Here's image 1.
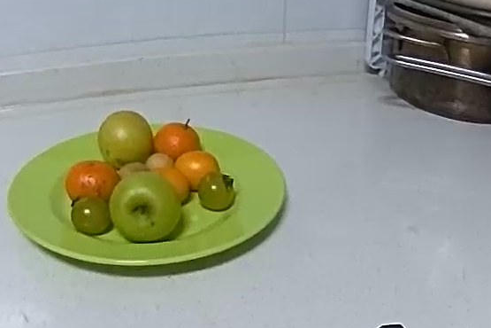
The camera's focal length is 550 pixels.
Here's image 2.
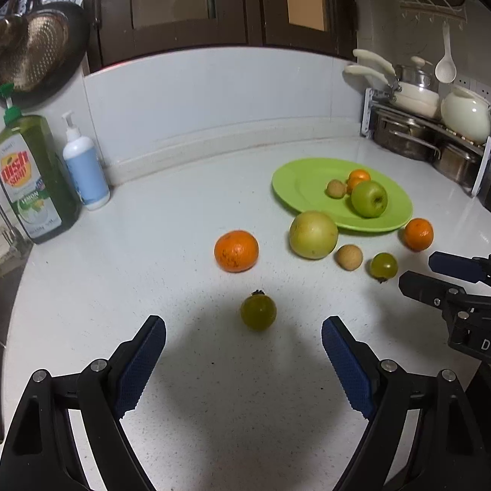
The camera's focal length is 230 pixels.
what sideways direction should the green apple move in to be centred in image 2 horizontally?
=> left
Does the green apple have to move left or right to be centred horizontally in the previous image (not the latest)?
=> right
